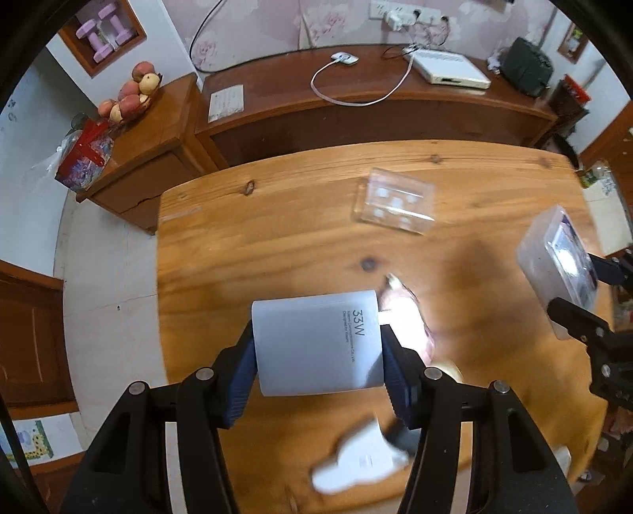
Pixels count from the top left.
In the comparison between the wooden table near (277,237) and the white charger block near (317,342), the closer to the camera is the white charger block.
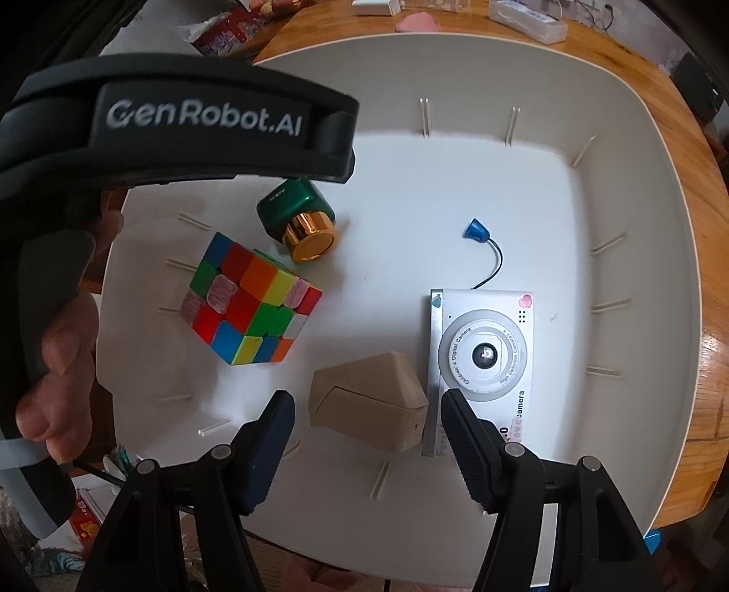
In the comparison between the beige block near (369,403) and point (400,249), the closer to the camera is the beige block near (369,403).
